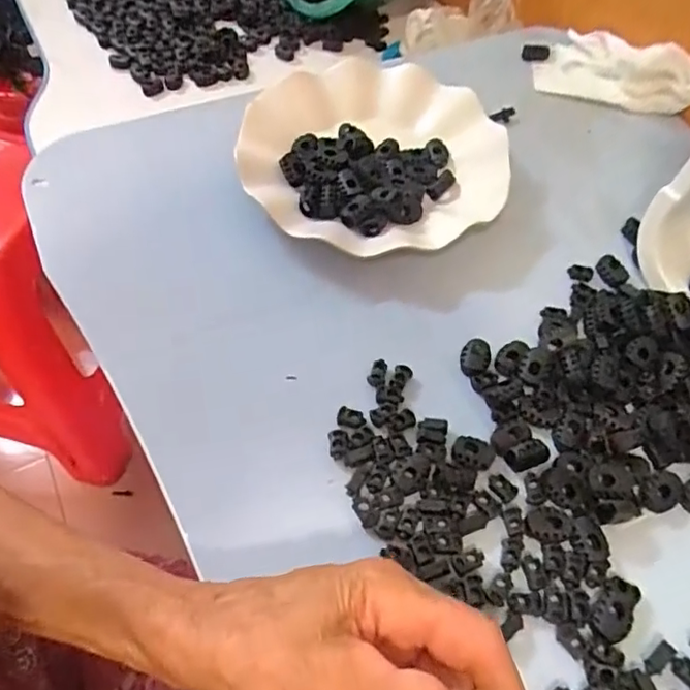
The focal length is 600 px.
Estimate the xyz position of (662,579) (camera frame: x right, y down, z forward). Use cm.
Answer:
(15.1, 11.2, 28.6)

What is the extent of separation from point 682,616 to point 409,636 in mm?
146

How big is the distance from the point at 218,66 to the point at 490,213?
1.191 ft

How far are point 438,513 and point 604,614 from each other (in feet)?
0.277

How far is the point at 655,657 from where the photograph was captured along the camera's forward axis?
10.39 inches

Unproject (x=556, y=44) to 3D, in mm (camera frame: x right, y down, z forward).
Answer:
(179, -254, 510)

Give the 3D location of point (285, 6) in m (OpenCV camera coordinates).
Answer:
(-0.062, -0.355, 0.632)

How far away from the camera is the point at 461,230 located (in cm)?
37.4

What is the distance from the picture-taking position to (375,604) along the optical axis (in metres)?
0.221

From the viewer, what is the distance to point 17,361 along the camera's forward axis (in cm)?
84.0

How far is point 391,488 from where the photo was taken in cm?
30.3

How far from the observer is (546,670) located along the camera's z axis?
26.2 centimetres

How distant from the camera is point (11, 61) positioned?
98.1 centimetres

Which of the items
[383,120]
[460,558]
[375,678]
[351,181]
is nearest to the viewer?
[375,678]

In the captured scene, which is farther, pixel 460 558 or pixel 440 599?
pixel 460 558

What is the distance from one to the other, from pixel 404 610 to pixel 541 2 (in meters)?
0.556

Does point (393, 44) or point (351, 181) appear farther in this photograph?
point (393, 44)

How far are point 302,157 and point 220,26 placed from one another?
346mm

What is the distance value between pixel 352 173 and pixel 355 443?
183 millimetres

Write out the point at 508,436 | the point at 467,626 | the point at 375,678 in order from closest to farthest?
the point at 375,678 < the point at 467,626 < the point at 508,436

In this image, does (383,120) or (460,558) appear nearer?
(460,558)

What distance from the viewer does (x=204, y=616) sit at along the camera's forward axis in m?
0.219

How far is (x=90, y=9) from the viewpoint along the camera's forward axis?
0.771 meters
